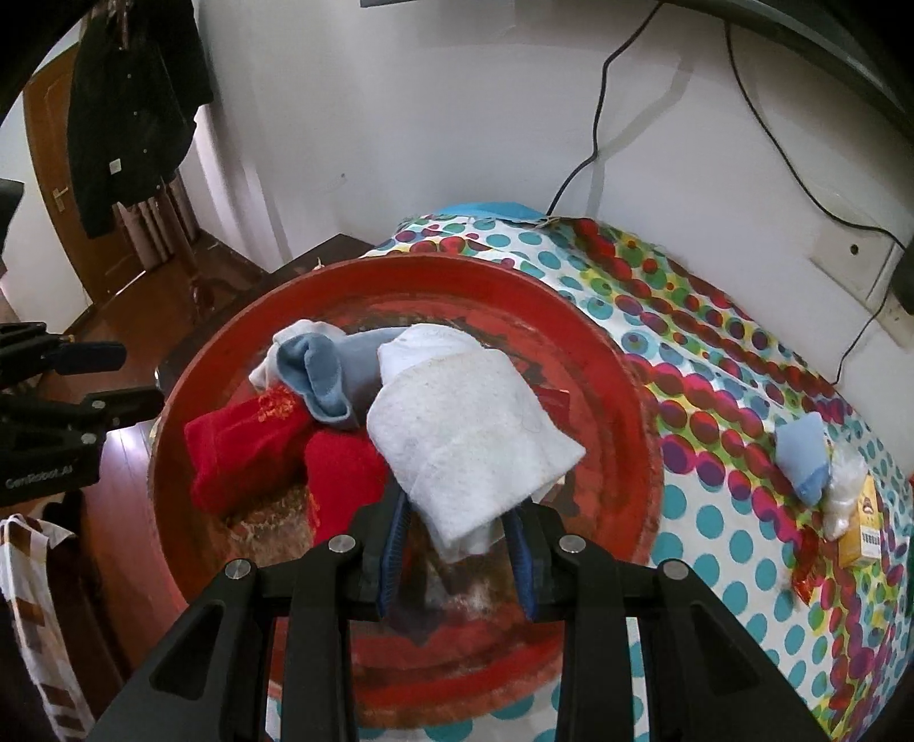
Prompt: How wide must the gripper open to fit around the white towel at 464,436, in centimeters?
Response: 4.8

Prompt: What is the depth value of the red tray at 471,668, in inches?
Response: 5.3

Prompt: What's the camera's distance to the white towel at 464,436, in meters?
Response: 0.090

